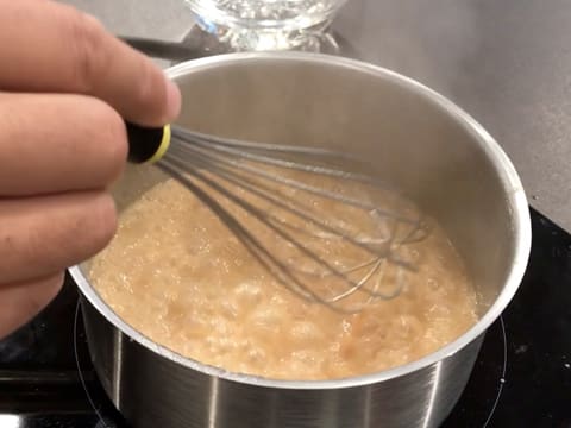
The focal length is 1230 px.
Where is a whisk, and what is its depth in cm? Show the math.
Position in the image: (292, 212)
Edge pixels: (127, 124), (406, 281)
Size in pixels = √((406 − 127)² + (281 − 124)²) = 320 px
Physical size ≈ 12.5 cm
Distance = focal length × physical size ÷ size in pixels = 1230 × 12.5 ÷ 320 = 48.0 cm
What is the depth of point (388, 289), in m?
0.467
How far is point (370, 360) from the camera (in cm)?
42.9
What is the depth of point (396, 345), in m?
0.436
